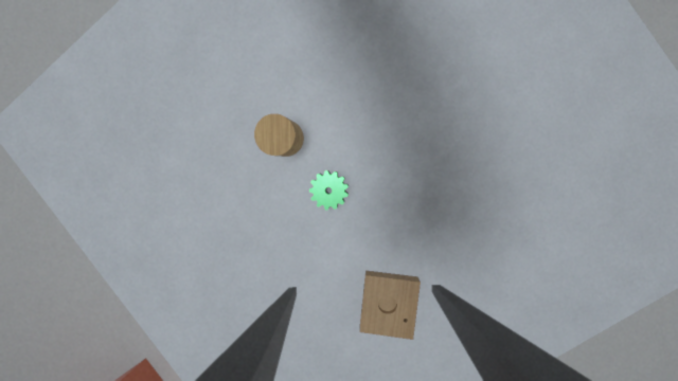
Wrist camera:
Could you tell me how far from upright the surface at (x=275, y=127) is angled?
90°.
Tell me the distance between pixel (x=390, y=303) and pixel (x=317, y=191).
7.4 in.
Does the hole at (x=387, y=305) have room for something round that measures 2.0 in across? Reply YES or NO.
NO.
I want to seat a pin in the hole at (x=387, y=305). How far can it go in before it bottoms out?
0.3 in.
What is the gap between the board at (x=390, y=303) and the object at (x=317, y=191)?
3.9 in.
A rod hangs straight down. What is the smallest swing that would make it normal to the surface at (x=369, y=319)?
0°.
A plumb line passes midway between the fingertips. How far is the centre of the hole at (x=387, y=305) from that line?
5.5 in.
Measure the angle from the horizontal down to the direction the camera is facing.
82°.
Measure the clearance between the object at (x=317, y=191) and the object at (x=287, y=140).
1.7 in.
